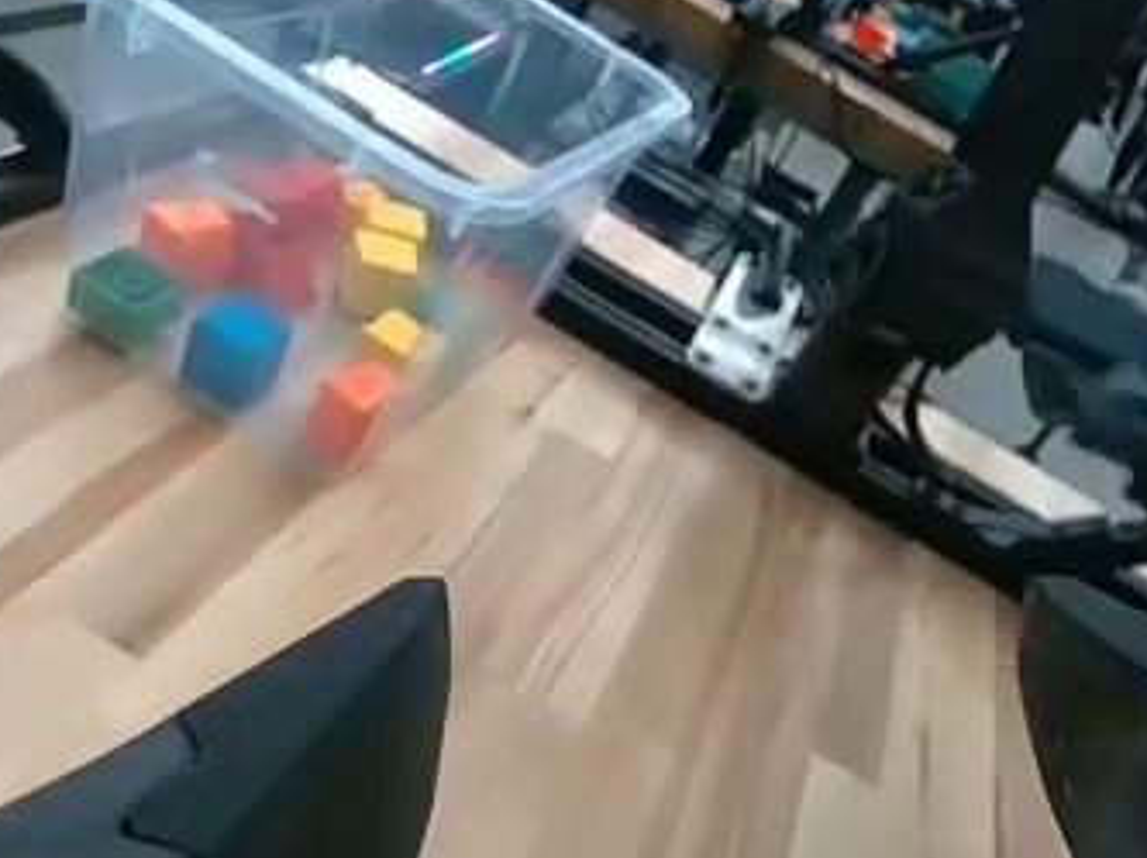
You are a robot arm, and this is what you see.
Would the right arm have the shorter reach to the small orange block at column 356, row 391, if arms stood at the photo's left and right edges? no
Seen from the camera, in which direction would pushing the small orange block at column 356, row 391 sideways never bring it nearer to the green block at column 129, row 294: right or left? right
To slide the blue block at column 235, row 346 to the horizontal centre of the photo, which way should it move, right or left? right
